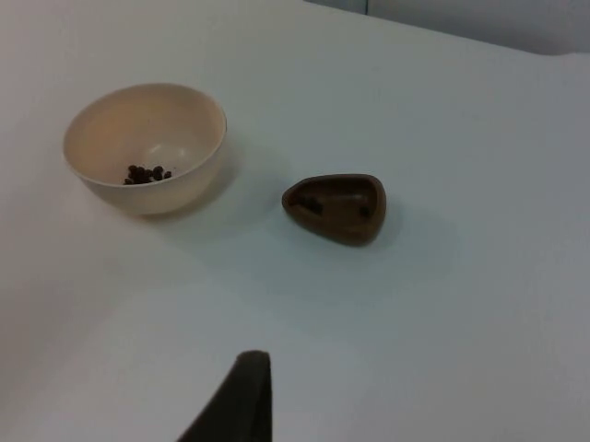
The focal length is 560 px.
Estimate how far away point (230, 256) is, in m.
0.497
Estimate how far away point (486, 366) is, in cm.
41.7
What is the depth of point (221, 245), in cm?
50.5
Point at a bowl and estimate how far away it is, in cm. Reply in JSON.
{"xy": [171, 126], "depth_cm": 57.4}
